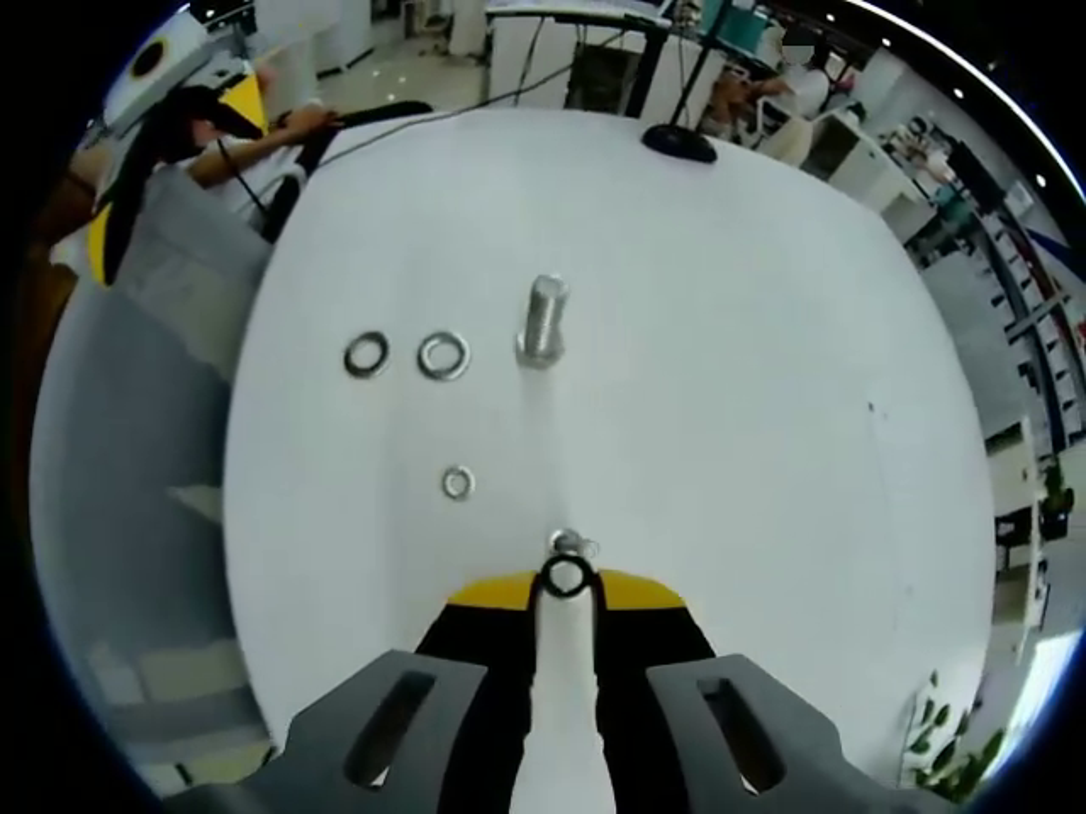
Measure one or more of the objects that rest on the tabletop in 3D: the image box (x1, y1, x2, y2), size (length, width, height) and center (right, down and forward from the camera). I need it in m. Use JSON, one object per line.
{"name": "large silver bolt", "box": [518, 275, 568, 370], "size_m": [0.024, 0.021, 0.066], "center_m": [0.000, -0.044, 0.204]}

